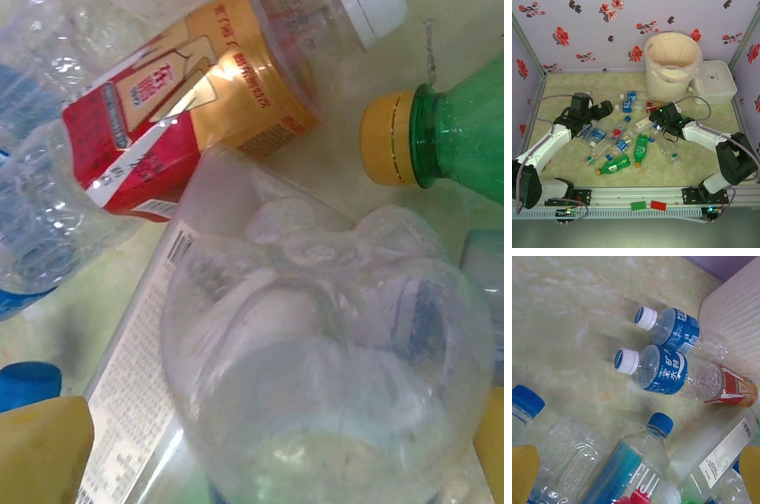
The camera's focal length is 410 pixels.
Is it point x=258, y=389 or point x=100, y=238 that's farther from the camera? -> point x=100, y=238
what is distance of point x=11, y=447 to the camera
I need it in cm. -> 7.1 centimetres
Need depth of point x=80, y=394 from the camera. I need it in cm. -> 24.4 centimetres
Between point x=326, y=371 and point x=328, y=127, which is nearer the lens? -> point x=326, y=371
please estimate depth for point x=24, y=181
I need it in cm. -> 17.6 centimetres
